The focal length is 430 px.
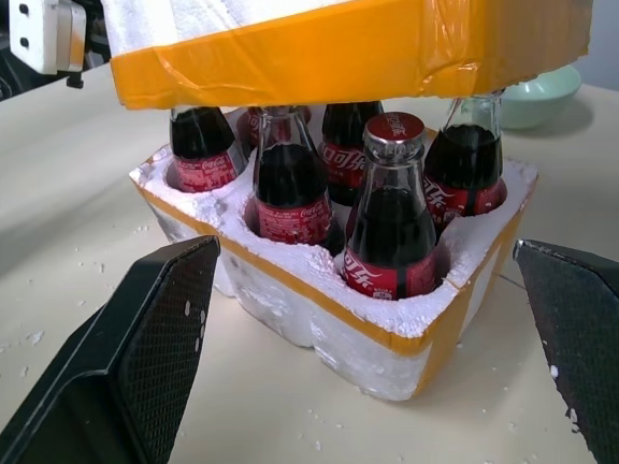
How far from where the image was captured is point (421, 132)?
0.183 metres

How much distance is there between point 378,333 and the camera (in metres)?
0.211

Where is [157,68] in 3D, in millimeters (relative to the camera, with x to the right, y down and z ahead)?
(-82, -88, 225)

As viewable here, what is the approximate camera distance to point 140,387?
0.206 feet

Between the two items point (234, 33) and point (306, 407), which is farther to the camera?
point (306, 407)

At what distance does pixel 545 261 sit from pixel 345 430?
21.9cm

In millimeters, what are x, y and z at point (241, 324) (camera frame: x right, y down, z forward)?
(-53, 73, 333)

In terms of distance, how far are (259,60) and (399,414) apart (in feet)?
0.751

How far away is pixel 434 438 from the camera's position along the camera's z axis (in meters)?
0.263

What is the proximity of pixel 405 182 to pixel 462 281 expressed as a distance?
0.213 ft

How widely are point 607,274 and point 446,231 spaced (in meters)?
0.173

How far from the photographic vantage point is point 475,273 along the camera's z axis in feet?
0.747

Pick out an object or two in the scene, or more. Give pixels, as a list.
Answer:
- pale green bowl (542, 93)

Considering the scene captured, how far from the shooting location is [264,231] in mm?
268

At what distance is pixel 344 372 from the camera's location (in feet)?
0.907

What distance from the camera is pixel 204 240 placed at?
95mm

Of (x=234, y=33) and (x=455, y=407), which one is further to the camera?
(x=455, y=407)

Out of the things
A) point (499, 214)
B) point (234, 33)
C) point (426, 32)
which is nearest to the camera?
point (426, 32)
